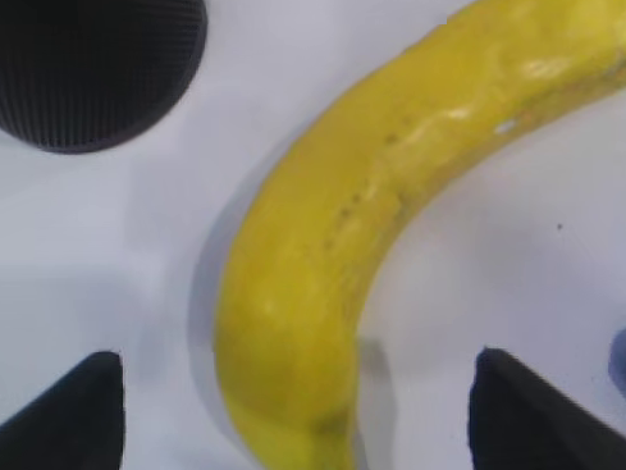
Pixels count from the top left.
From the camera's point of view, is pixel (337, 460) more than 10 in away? nope
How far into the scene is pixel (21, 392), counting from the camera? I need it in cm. Depth: 17.7 cm.
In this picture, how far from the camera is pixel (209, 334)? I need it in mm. Roughly 173 mm.
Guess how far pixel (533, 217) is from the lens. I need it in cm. Pixel (533, 217) sits about 16.8 cm away.
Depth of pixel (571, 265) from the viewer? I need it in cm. It's 16.4 cm away.
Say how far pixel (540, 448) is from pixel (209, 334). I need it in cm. My estimate is 10.2 cm.
